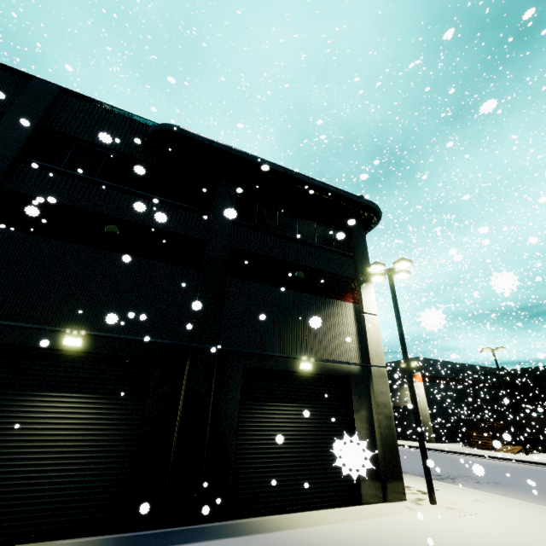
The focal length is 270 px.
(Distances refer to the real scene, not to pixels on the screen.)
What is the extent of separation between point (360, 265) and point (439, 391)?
3605cm

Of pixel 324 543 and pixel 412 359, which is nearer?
pixel 324 543

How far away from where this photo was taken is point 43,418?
25.0ft

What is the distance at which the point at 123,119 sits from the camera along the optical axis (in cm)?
1251

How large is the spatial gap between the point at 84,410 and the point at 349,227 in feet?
47.8

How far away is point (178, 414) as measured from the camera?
28.2 ft

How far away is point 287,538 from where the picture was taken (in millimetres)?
6965

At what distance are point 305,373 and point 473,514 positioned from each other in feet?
23.1

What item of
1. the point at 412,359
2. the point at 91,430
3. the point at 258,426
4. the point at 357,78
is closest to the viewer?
the point at 91,430

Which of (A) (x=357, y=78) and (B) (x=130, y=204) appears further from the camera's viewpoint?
(B) (x=130, y=204)

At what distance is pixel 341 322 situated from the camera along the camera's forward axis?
1297 centimetres

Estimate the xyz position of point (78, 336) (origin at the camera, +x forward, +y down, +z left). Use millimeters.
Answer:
(8453, 1968, 6010)

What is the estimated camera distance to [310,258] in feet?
45.3

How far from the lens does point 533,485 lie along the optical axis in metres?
11.8

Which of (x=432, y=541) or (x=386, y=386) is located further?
(x=386, y=386)

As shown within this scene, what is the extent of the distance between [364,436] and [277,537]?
5408 mm

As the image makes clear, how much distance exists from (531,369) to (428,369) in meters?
20.3

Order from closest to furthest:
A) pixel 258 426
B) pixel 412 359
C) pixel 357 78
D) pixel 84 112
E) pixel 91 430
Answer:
pixel 91 430
pixel 357 78
pixel 258 426
pixel 84 112
pixel 412 359

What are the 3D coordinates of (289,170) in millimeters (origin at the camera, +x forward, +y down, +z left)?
(13906, -5237, -847)

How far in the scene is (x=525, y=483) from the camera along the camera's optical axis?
50.7 feet

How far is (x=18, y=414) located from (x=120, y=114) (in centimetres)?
1225

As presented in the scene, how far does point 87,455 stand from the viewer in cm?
768

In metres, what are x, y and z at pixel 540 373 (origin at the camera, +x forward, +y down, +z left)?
(44.16, 16.21, -43.26)
